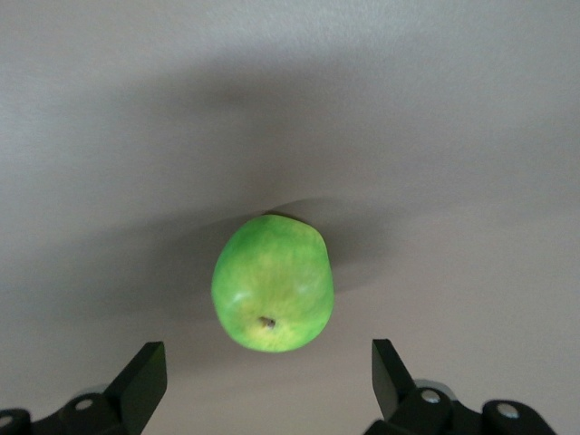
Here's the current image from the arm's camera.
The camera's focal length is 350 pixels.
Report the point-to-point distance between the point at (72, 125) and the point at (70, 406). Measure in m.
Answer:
0.182 meters
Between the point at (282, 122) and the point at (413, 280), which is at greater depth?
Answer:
the point at (413, 280)
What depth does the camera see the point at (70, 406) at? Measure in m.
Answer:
0.101 meters
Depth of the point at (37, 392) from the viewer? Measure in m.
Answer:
0.320 meters
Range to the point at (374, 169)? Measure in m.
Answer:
0.234 meters
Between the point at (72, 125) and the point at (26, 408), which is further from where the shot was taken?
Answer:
the point at (26, 408)
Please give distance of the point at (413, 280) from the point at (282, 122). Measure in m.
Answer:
0.155 meters
